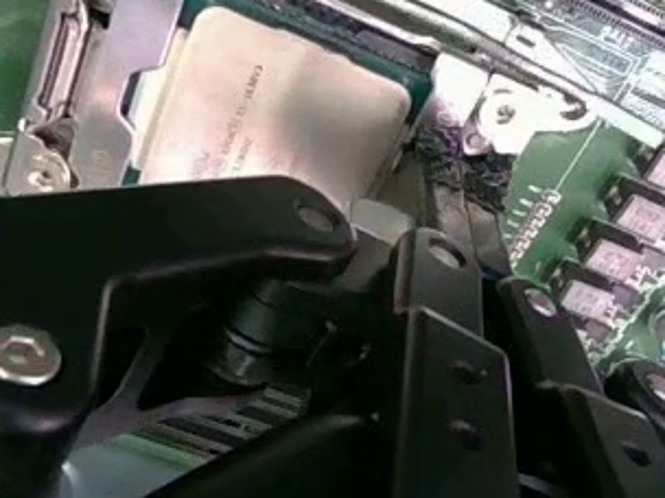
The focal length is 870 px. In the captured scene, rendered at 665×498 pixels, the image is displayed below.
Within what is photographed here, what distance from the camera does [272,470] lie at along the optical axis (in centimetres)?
7.8

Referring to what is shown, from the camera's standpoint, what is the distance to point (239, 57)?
0.144 metres

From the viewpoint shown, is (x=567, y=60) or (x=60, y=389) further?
(x=567, y=60)

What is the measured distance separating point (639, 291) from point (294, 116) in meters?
0.080

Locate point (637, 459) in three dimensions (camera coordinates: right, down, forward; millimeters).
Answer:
(33, 23, 92)

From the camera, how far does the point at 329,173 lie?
0.155 metres

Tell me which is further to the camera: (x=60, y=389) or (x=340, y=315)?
(x=340, y=315)

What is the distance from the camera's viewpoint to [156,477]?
7.93 inches

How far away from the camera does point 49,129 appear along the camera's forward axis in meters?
0.157

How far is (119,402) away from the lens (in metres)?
0.096

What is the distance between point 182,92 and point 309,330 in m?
0.058

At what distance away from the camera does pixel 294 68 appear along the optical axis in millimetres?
144

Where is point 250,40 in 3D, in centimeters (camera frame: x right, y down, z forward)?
(-1.3, -3.4, 14.2)

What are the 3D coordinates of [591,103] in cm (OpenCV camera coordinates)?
(4.6, -2.6, 15.2)

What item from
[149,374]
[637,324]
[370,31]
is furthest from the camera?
[637,324]

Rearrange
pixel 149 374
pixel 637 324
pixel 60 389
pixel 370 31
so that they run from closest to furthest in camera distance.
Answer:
pixel 60 389, pixel 149 374, pixel 370 31, pixel 637 324

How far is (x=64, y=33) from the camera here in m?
0.145

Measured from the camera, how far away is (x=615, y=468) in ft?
0.283

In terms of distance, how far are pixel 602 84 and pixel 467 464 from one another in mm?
94

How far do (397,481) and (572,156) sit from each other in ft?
0.331

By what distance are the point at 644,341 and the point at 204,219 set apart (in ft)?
0.376

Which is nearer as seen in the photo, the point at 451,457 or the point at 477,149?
the point at 451,457
